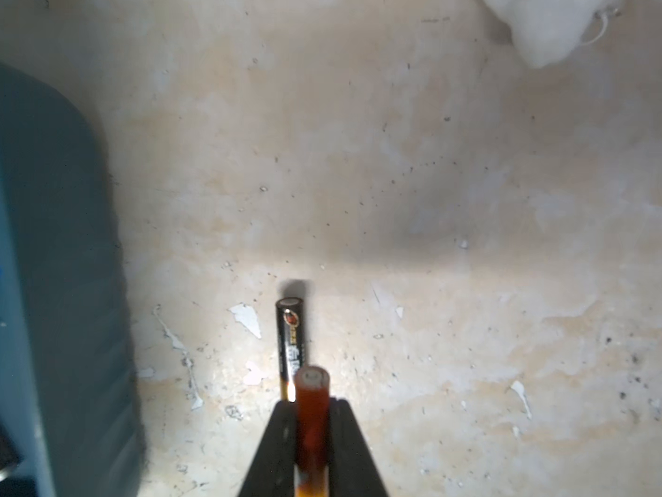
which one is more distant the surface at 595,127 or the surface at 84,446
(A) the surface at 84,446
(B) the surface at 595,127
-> (B)
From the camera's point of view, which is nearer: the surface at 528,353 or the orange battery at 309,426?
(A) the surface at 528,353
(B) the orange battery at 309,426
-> (B)
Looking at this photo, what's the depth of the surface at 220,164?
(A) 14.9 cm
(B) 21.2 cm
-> (A)
